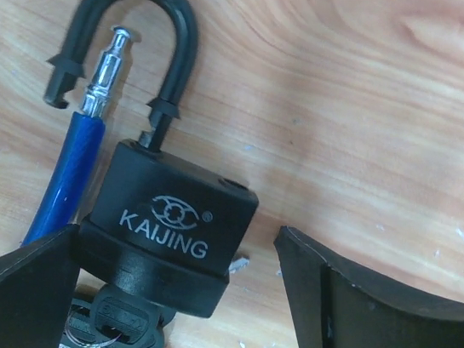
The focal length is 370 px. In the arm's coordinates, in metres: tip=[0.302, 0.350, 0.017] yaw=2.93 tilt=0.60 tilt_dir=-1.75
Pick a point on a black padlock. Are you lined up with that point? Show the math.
Black padlock: pixel (163, 229)
Spot straight below the gripper: (180, 233)
Gap right in the image: about -0.005 m
Gap up in the image: about 0.010 m
Image right, in the arm's axes = (cos(yaw), sin(yaw)) = (cos(2.93), sin(2.93)) = (-0.978, 0.210)
Image up, in the arm's axes = (-sin(yaw), cos(yaw)) = (-0.210, -0.978)
Move = gap right * image right + gap up * image up = -0.005 * (-0.978, 0.210) + 0.010 * (-0.210, -0.978) = (0.003, -0.011) m
Goal = tip + move = (0.302, 0.350) + (0.003, -0.011) = (0.305, 0.339) m
Length of the move = sqrt(0.003^2 + (-0.011)^2) = 0.011 m
Lined up (within 0.02 m)? 0.011 < 0.02, so yes
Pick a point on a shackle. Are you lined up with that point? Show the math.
Shackle: pixel (62, 84)
Spot straight below the gripper: (180, 233)
Gap right in the image: about -0.041 m
Gap up in the image: about 0.059 m
Image right, in the arm's axes = (cos(yaw), sin(yaw)) = (cos(2.93), sin(2.93)) = (-0.978, 0.210)
Image up, in the arm's axes = (-sin(yaw), cos(yaw)) = (-0.210, -0.978)
Move = gap right * image right + gap up * image up = -0.041 * (-0.978, 0.210) + 0.059 * (-0.210, -0.978) = (0.028, -0.066) m
Goal = tip + move = (0.302, 0.350) + (0.028, -0.066) = (0.330, 0.284) m
Length of the move = sqrt(0.028^2 + (-0.066)^2) = 0.072 m
Lined up (within 0.02 m)? 0.072 >= 0.02, so no
